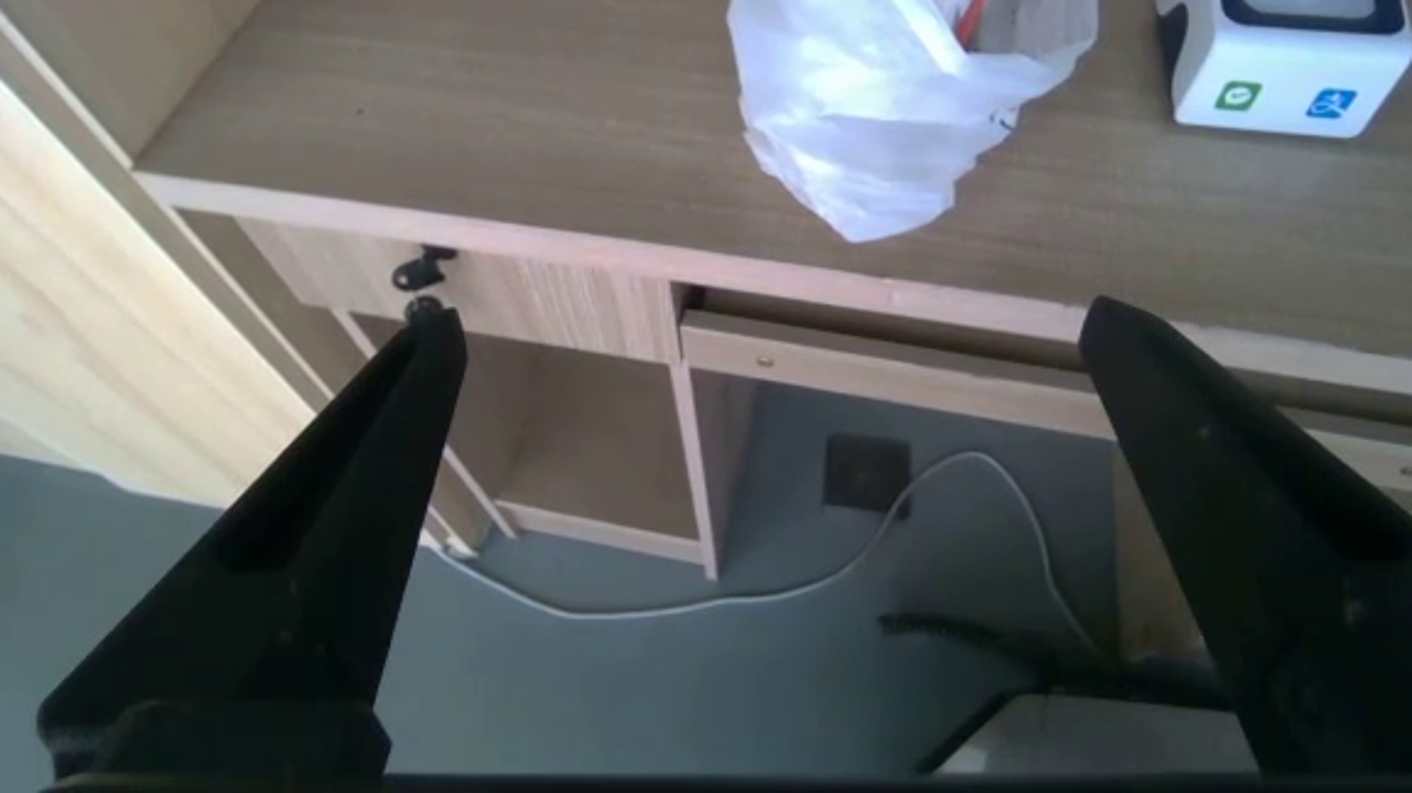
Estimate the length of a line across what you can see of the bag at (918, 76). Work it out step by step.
True span ≈ 15.1 cm
Edge pixels: (737, 76), (1066, 76)
Apparent span = 1066 - 737 = 329 px
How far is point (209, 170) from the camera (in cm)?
45.1
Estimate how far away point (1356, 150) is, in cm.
42.4
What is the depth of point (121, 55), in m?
0.454
